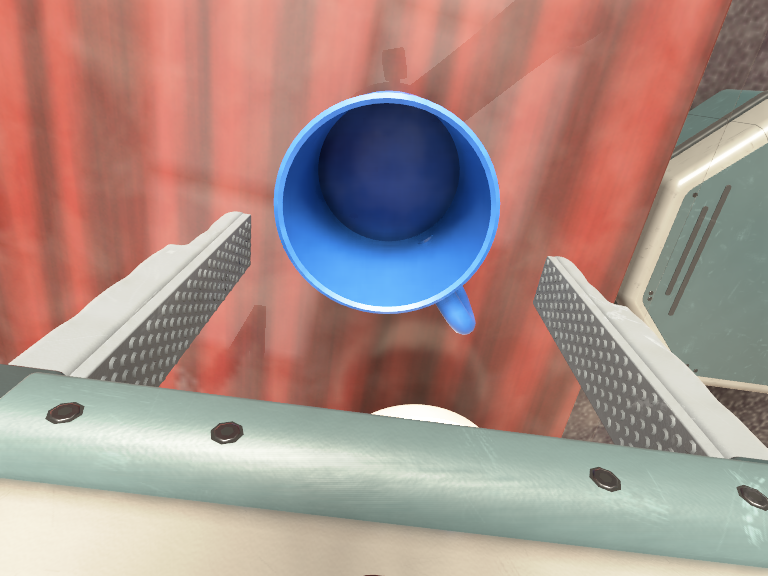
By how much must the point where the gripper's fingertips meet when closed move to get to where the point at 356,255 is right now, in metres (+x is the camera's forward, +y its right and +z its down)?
(0.040, -0.020, -0.005)

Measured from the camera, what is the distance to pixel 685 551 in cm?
6.4

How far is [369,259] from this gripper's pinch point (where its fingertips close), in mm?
43

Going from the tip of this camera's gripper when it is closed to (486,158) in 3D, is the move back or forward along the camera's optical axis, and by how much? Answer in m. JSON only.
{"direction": "back", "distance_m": 0.032}

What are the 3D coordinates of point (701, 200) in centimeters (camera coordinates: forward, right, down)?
(79.1, 53.6, -14.8)

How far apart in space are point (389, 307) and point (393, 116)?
0.353 feet

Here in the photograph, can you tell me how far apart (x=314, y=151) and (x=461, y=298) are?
10.7cm

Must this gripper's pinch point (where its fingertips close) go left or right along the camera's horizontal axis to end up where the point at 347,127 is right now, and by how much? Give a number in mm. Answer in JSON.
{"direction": "left", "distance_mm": 25}

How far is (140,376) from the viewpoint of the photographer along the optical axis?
11.7 centimetres

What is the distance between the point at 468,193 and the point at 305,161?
0.264ft

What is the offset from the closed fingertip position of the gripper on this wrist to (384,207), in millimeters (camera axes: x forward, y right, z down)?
(60, -5, -34)

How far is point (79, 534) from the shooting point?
53 millimetres

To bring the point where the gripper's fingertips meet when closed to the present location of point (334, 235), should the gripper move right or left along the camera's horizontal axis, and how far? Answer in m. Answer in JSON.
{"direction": "left", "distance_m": 0.032}

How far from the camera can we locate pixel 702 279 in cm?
85.1

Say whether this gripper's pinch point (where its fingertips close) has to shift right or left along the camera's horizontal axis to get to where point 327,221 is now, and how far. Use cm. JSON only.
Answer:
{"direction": "left", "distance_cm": 3.6}

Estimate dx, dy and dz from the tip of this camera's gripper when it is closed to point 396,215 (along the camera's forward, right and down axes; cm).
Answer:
(6.2, 0.2, -2.9)

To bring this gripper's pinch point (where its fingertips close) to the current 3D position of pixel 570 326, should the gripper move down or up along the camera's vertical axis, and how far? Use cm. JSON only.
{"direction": "down", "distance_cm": 2.6}

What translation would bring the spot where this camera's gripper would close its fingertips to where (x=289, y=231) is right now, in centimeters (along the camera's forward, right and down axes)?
(-1.3, -4.5, -1.1)

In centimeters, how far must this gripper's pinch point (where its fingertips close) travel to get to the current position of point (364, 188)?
7.2

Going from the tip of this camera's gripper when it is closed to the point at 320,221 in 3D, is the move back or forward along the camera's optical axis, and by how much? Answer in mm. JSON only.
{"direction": "forward", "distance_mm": 36}
